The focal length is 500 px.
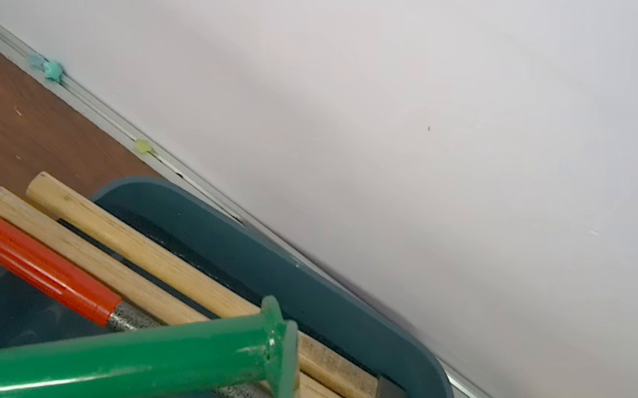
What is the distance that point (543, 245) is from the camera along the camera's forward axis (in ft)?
1.37

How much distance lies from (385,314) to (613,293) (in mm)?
202

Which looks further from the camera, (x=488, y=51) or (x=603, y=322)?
(x=603, y=322)

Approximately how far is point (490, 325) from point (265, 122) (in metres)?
0.28

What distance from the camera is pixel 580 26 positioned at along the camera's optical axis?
0.35 meters

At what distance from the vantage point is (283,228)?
55.0cm

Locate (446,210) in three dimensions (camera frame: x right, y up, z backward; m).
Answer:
(0.106, -0.012, -0.446)

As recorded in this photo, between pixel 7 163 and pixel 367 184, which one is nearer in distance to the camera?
pixel 367 184

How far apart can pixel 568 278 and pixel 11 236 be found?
430 millimetres

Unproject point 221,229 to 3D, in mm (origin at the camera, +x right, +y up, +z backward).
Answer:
(-90, -27, -451)

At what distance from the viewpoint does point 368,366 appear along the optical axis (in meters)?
0.46

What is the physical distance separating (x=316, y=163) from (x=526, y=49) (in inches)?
7.77

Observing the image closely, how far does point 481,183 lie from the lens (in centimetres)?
42.1

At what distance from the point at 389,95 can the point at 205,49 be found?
191 millimetres

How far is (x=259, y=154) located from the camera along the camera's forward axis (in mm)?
522

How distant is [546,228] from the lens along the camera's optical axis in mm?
412

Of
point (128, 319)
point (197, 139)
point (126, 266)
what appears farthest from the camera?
point (197, 139)

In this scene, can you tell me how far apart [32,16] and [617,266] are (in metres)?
0.66

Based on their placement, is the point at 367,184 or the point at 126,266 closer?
the point at 126,266

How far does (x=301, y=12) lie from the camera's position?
0.43 meters

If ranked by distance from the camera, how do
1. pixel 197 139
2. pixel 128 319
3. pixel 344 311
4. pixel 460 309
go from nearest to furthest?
pixel 128 319 → pixel 344 311 → pixel 460 309 → pixel 197 139

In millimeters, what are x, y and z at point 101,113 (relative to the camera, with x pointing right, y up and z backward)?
(-271, 98, -608)

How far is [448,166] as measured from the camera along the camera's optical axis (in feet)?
1.40
